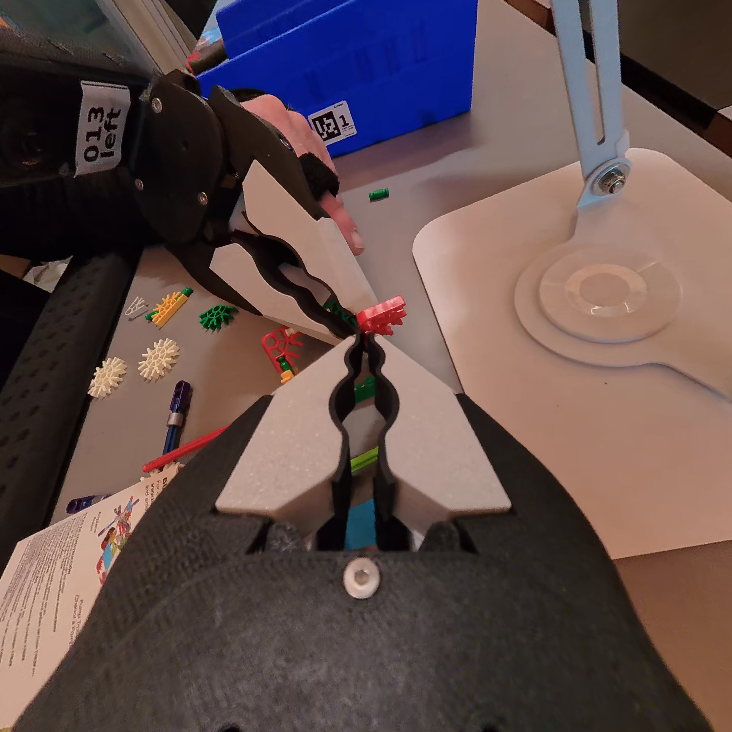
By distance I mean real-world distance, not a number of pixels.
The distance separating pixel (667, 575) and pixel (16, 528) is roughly 371 millimetres.
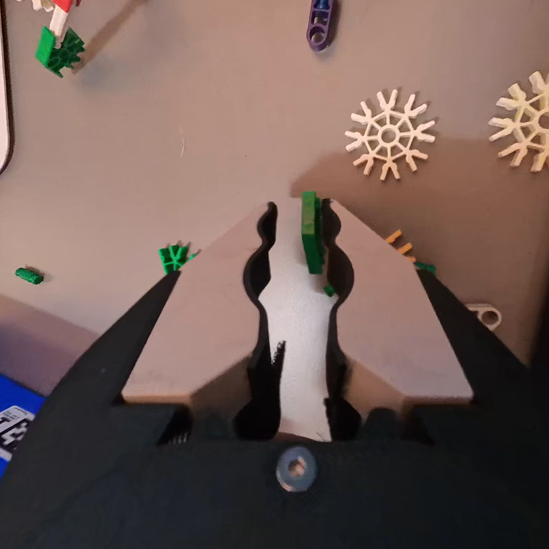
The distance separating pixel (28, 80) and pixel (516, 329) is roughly 300 millimetres.
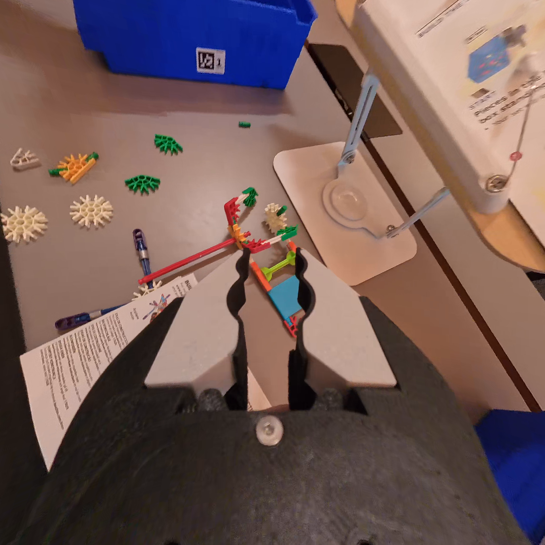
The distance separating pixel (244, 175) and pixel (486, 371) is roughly 430 millimetres.
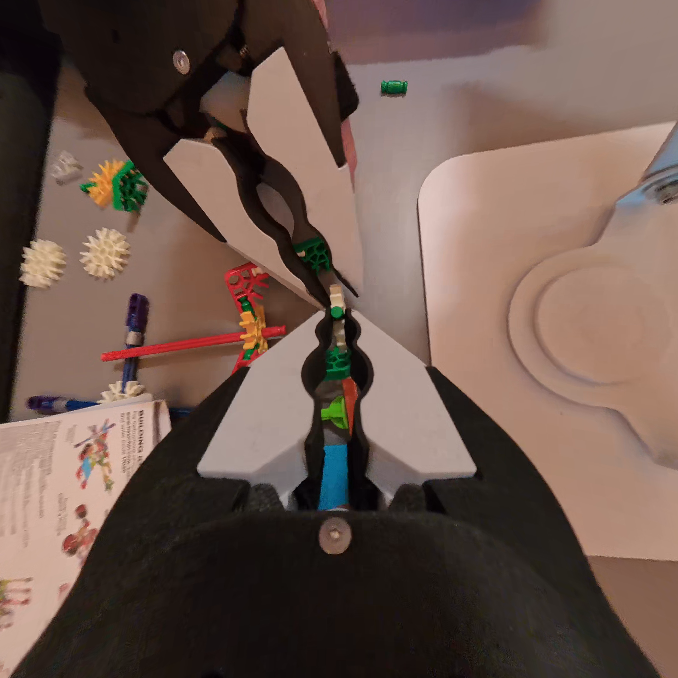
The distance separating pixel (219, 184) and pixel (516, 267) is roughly 163 millimetres.
